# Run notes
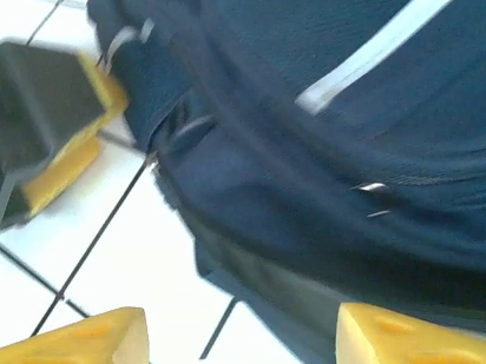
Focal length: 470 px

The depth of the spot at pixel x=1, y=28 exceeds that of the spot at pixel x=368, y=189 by 11.6 inches.
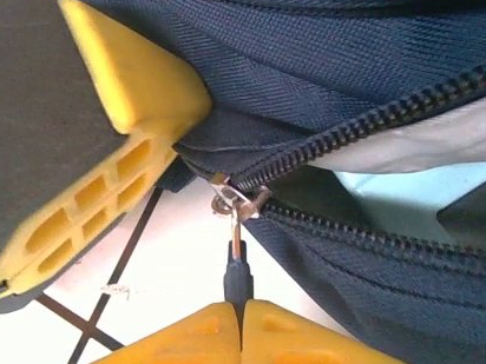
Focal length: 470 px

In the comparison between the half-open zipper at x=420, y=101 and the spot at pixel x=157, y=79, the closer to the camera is the half-open zipper at x=420, y=101.
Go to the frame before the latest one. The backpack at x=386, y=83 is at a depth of 5.1 inches.
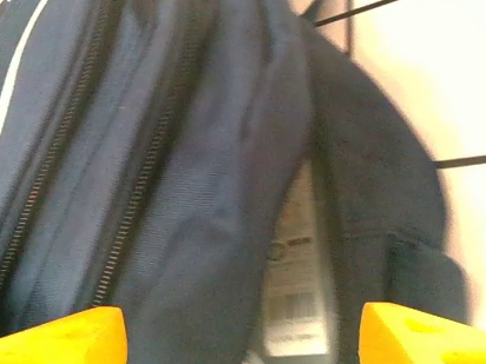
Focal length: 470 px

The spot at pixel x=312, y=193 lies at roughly 7.4 inches from the camera.
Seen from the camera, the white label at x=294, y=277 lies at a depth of 7.2 inches.
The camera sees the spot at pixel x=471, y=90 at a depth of 8.3 inches.
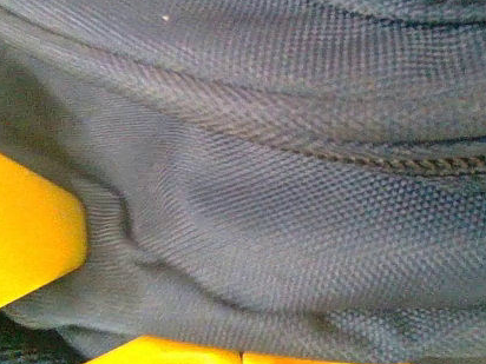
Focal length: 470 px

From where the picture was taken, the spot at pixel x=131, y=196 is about 3.8 inches away.
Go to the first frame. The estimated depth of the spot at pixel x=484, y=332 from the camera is 4.8 inches.
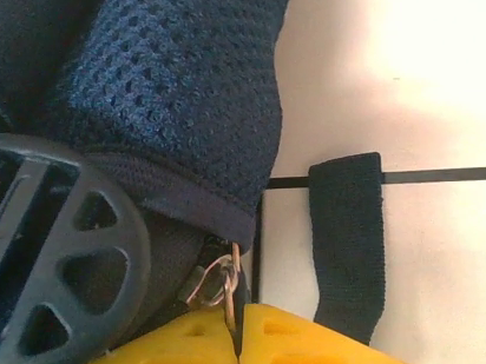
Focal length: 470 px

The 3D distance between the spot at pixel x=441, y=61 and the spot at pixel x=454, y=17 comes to 0.7 inches.
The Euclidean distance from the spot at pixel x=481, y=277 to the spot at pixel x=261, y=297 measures 2.6 inches.
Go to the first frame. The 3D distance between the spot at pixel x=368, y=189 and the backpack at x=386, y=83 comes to 1.2 inches.
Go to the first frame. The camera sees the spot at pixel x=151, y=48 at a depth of 10.5 inches.
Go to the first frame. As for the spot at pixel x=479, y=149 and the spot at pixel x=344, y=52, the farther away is the spot at pixel x=344, y=52.
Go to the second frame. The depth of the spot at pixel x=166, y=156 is 4.7 inches.
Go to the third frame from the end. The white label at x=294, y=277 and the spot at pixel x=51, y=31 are 5.2 inches apart.
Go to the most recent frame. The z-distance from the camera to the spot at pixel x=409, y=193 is 5.8 inches.
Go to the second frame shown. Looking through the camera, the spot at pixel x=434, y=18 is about 2.9 inches away.
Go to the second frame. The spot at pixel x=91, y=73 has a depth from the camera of 3.5 inches.
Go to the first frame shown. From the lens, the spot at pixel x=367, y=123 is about 5.1 inches away.
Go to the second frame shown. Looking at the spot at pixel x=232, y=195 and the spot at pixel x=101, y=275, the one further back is the spot at pixel x=101, y=275.
